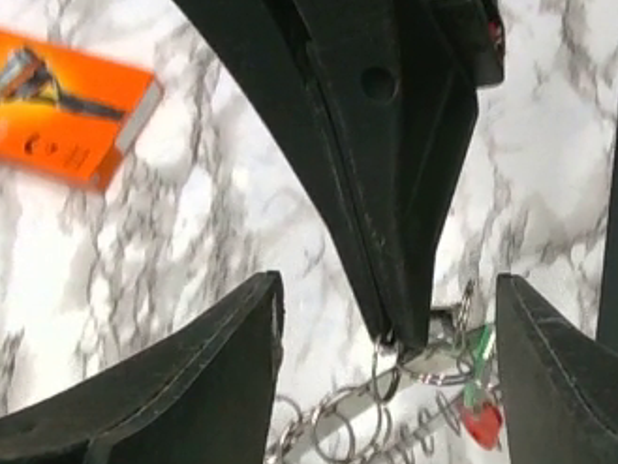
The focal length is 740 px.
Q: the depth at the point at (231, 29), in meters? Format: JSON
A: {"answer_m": 0.166}
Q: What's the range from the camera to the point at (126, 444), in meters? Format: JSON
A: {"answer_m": 0.073}
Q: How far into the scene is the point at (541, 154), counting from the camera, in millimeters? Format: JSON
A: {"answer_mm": 512}
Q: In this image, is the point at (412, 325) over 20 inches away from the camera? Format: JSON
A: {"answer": false}
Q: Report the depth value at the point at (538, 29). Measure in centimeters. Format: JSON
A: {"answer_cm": 55.8}
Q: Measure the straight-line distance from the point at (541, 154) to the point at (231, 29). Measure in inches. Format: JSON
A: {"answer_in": 15.4}
